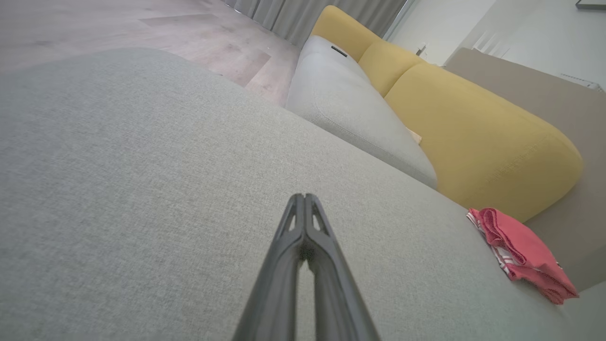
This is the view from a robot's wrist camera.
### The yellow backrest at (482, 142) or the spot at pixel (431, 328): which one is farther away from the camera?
My answer is the yellow backrest at (482, 142).

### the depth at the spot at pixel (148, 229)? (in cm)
Approximately 17 centimetres.

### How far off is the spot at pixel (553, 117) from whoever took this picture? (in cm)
89 centimetres, roughly.

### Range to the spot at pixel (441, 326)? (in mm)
The camera is 241 millimetres from the spot at pixel (441, 326).

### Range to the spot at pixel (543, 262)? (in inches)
Depth: 16 inches.

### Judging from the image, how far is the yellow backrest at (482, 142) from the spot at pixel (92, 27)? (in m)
That's roughly 1.72 metres.

